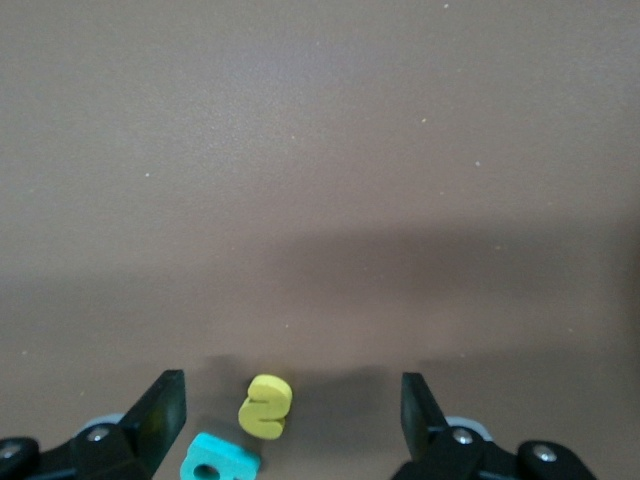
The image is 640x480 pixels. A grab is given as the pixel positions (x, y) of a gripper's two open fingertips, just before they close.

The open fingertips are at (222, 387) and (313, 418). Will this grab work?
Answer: Yes

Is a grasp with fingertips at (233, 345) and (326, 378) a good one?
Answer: No

